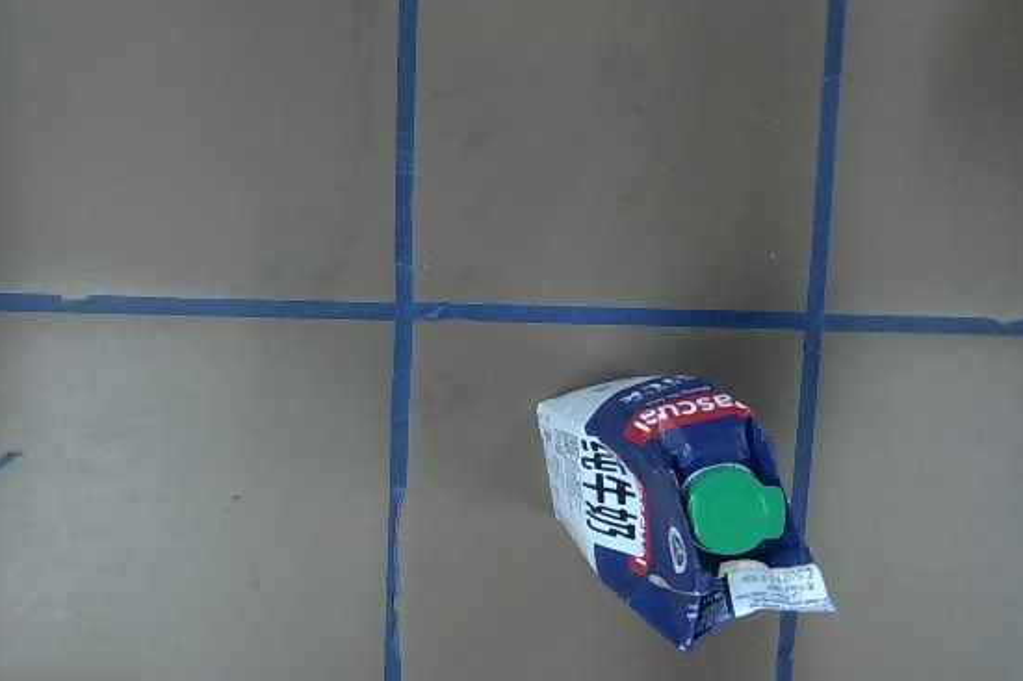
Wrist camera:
What's the grasp width for the green cap @ <738, 511>? Reply in plain English. -> From the image, the width of the green cap @ <738, 511> is estimated at 3.5 cm.
What's the range from the camera to the green cap @ <738, 511>? Reply in plain English. -> The green cap @ <738, 511> appears at a camera distance of 31.1 cm.
